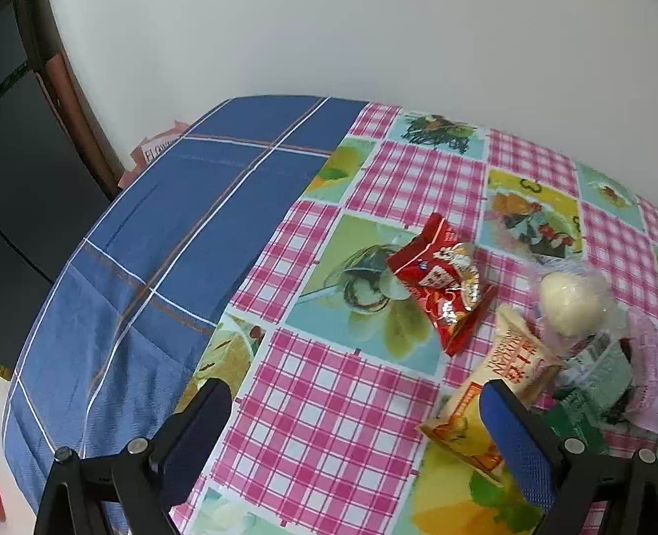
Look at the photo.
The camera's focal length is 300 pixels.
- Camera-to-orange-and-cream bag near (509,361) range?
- 147 millimetres
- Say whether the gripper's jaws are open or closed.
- The gripper's jaws are open, with a wide gap between them.
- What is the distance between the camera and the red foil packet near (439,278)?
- 180 millimetres
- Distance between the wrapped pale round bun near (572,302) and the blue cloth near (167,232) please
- 369 millimetres
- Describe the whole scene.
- A table is covered partly by a pink-and-white checked cloth with food and plant pictures and partly by blue fabric with white lines. A red packet, an orange-and-cream packet and several other wrapped items sit towards the right. Black gripper fingers reach in from the bottom, and a plain pale wall is behind the table.
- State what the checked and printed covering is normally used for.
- It is normally used to cover and protect a table's surface.
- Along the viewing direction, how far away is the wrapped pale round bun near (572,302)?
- 155 millimetres
